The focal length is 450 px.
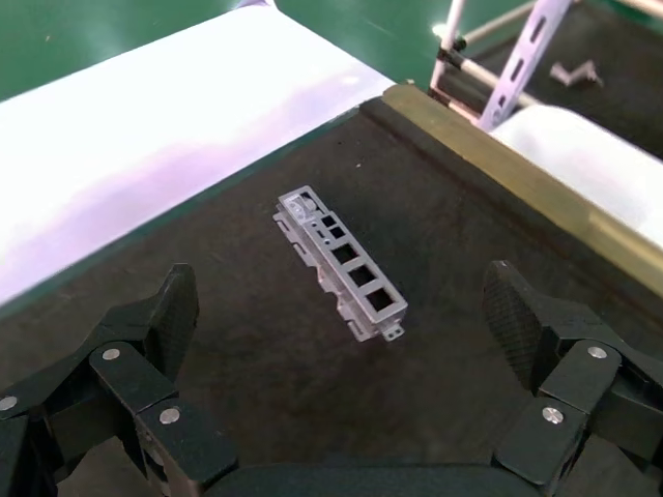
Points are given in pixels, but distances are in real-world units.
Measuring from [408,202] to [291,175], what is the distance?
0.111 m

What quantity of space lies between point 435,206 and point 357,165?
0.084m

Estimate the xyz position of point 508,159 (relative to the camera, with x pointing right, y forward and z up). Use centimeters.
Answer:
(17.1, 44.5, 8.6)

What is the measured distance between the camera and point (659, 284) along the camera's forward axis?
394 mm

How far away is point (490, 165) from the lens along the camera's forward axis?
441 mm

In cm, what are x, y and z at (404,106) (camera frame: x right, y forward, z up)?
(7.6, 48.0, 15.0)

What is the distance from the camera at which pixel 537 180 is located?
43.6 cm

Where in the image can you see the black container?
(452, 206)

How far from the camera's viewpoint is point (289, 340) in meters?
0.336

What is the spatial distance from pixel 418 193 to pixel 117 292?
274 mm

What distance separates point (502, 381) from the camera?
33.9cm

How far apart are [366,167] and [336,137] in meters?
0.048

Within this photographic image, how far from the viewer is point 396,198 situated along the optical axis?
1.371 ft

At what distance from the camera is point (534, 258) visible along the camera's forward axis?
0.396 meters

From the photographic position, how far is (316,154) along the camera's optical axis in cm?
44.0
